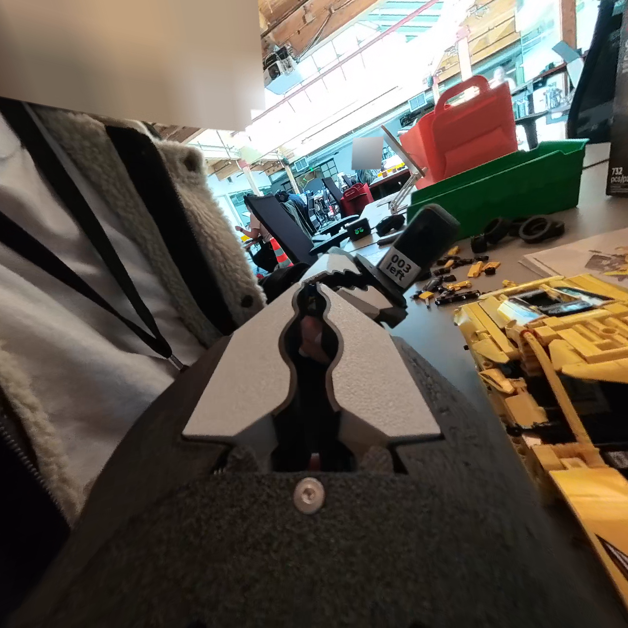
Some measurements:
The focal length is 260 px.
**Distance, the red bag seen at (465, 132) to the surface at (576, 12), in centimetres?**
It's about 516.1 centimetres.

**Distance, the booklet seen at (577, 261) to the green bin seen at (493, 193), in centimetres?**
It's about 23.4 centimetres.

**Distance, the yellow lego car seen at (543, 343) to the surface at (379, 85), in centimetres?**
It's about 658.2 centimetres.

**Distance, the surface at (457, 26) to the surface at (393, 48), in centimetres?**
It's about 102.6 centimetres.

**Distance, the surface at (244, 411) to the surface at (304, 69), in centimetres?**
It's about 627.8 centimetres.

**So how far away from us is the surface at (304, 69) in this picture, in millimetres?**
About 4622 millimetres.

